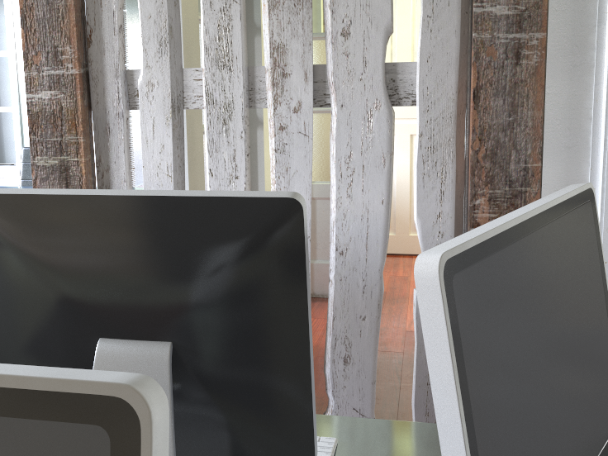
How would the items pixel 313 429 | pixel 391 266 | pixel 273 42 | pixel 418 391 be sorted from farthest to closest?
pixel 391 266
pixel 418 391
pixel 273 42
pixel 313 429

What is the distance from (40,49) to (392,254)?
3.93 metres

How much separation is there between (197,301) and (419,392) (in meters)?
1.34

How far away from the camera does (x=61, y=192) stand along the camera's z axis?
3.19ft

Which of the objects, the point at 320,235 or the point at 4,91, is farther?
the point at 4,91

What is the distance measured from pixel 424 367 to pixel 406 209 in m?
3.49

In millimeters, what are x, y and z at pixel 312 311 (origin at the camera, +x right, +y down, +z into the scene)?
(49, 491, 4327)

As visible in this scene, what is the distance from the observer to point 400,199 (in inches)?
218

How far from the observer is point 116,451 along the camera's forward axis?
35cm

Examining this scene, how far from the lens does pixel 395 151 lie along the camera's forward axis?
549 cm

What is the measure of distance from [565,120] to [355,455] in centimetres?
108

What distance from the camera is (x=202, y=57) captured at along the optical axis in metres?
2.07

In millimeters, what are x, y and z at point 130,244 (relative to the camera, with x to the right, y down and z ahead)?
(-229, 21, 956)

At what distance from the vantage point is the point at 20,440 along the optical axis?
1.19ft

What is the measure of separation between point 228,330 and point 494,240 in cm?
42

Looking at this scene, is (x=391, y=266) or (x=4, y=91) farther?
(x=4, y=91)

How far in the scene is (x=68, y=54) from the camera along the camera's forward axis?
2076mm

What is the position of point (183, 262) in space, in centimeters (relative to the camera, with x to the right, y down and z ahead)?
(-16, 4, 95)

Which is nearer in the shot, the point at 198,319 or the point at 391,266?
the point at 198,319

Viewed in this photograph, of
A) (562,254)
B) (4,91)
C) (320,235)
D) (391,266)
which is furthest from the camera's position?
(4,91)

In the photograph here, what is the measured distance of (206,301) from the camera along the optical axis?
3.15 feet

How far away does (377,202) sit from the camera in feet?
6.75

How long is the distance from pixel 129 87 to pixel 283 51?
0.48 metres
